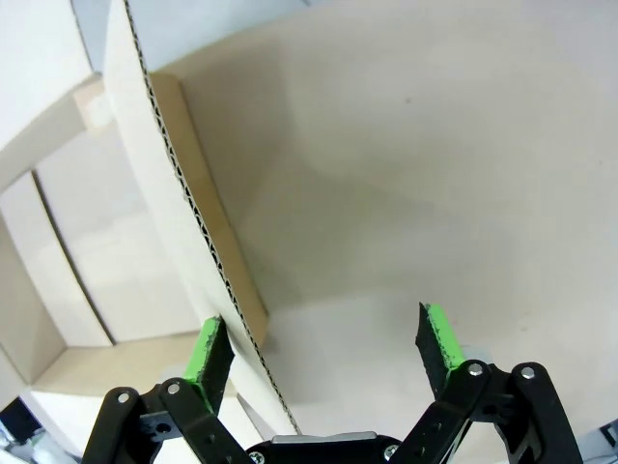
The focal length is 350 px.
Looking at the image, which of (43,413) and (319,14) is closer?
(319,14)

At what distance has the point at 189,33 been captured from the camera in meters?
0.258

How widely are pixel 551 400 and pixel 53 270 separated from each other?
49.8cm

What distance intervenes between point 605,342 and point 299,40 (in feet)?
1.526

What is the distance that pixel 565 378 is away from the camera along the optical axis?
0.325 metres

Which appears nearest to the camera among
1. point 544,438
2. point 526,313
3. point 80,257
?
point 544,438

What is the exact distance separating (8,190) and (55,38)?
0.308 meters

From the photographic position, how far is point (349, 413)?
386 mm

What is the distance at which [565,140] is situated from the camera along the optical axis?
240 mm

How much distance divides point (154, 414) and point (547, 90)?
33.5cm

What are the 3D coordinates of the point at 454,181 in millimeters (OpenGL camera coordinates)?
(120, 48, -272)

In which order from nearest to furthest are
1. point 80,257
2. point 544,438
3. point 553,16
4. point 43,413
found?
point 544,438 < point 553,16 < point 80,257 < point 43,413

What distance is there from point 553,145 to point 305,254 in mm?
246

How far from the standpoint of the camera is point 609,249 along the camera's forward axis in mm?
264

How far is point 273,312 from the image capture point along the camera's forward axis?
0.346 meters

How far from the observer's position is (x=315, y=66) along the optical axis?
25.7 cm

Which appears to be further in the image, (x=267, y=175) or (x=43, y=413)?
(x=43, y=413)

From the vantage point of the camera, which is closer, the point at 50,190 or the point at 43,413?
the point at 50,190

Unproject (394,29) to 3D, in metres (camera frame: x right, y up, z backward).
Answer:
(0.066, 0.164, -0.236)

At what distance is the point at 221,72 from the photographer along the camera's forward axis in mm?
269

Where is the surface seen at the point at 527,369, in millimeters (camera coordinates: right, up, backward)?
(67, -40, -88)

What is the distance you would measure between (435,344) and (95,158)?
35.0 cm

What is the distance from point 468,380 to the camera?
0.090 meters
